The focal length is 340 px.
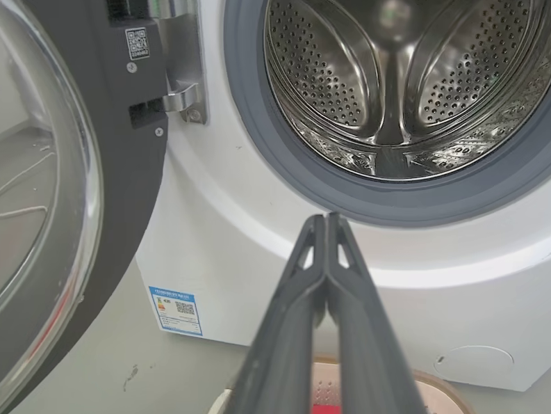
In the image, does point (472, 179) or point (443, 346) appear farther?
point (443, 346)

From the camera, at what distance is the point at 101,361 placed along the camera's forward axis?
0.600 m

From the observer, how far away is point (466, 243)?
0.372 meters

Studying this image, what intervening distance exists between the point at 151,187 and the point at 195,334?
348mm

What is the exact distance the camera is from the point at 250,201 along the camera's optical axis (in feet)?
1.361

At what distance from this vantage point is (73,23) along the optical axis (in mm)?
228

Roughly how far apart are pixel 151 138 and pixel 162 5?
0.103 m

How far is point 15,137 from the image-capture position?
0.721 feet

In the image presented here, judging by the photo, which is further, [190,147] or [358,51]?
[358,51]

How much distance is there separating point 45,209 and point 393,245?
1.095 ft

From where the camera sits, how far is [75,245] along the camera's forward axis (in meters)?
0.206

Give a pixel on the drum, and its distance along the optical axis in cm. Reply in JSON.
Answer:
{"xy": [412, 67], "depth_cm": 62.3}

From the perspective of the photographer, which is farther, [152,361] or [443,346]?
[152,361]

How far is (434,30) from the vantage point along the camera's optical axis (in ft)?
1.903

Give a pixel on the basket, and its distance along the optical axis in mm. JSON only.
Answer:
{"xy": [447, 408], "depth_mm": 395}

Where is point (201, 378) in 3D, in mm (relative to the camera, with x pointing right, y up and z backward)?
(-115, -272, -568)

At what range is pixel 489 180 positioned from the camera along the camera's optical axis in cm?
33.6

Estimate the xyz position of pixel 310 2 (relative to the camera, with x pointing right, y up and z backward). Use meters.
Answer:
(0.062, 0.363, -0.603)

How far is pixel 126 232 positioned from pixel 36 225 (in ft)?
0.227
